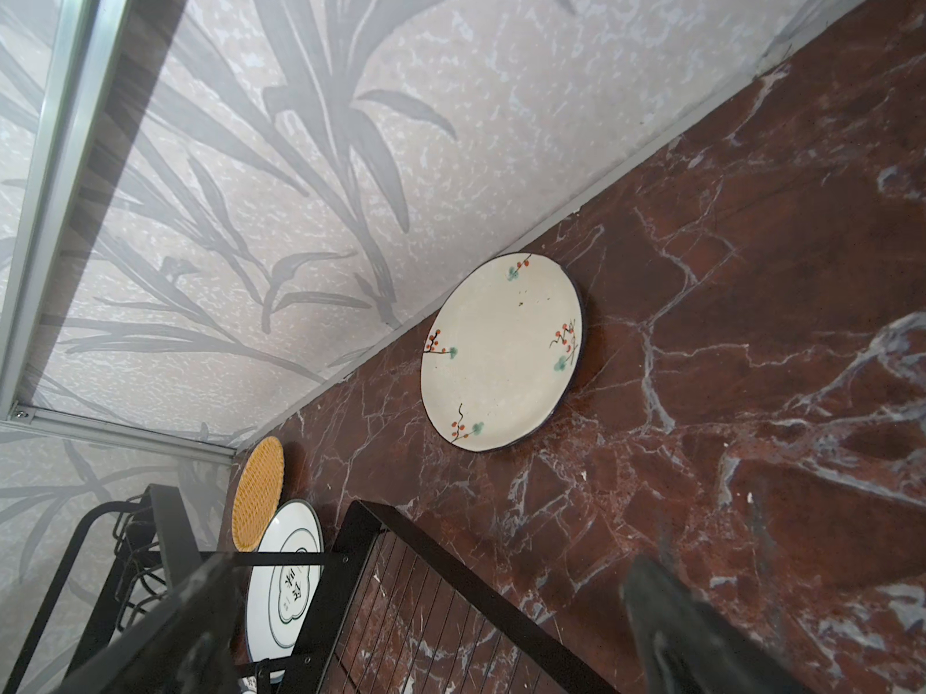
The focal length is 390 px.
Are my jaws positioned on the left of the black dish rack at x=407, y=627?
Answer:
no
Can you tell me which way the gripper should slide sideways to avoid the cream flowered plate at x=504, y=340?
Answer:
left
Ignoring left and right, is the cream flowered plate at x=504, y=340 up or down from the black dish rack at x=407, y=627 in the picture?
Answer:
up
